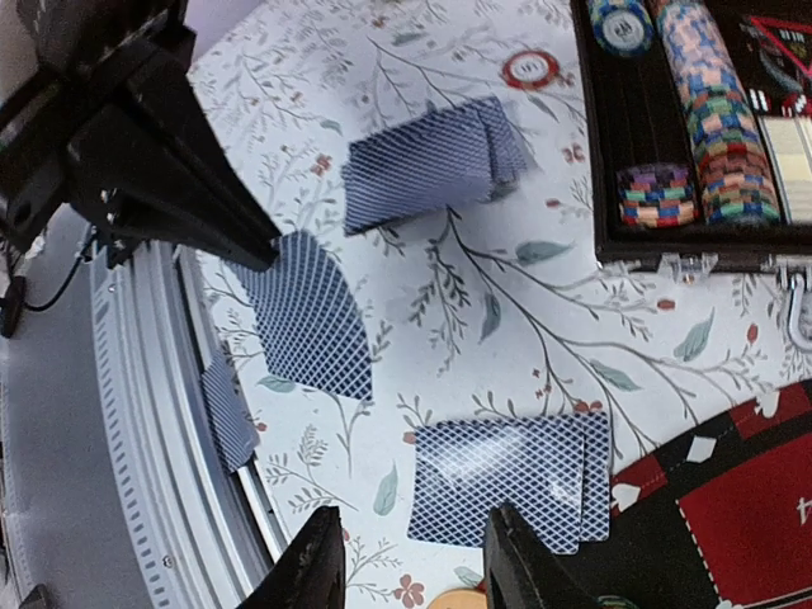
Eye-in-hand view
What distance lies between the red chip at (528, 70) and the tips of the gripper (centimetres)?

Approx. 27.9 cm.

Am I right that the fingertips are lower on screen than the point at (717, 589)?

No.

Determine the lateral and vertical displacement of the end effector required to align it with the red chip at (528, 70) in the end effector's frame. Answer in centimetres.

8.2 cm to the right, 12.0 cm up.

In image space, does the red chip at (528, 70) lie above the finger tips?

Yes.

